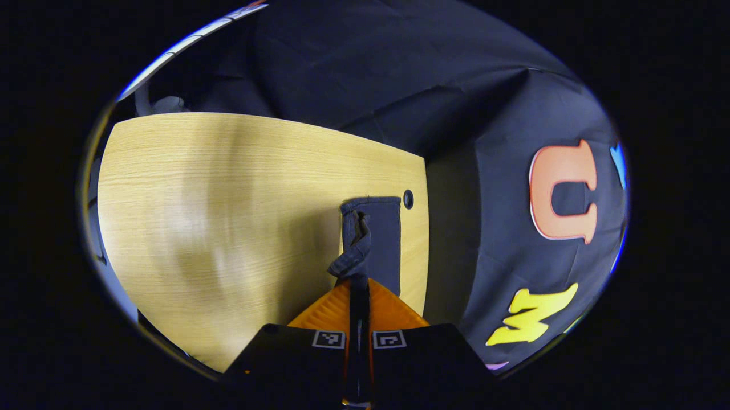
**depth check: the point at column 242, row 208 beyond the point at column 336, row 91?**
no

**Report the depth value at the point at column 481, row 319.**
It's 42.5 cm away.

**Let me know the depth of the point at column 514, row 263.**
I'd say 36.2 cm.

**The point at column 459, row 312 or the point at column 356, row 171: which one is nearer the camera?**
The point at column 356, row 171 is the nearer one.

**At what distance from the camera does the point at column 466, row 260 appear?**
Looks like 47.1 cm.

